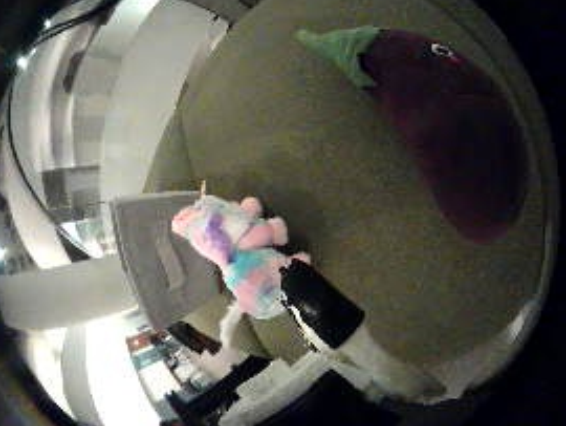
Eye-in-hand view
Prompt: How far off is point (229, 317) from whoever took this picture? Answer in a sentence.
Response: It's about 124 millimetres away.

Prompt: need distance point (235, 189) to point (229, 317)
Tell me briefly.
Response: About 170 millimetres.

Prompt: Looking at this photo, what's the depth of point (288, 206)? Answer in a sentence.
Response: Its depth is about 184 millimetres.

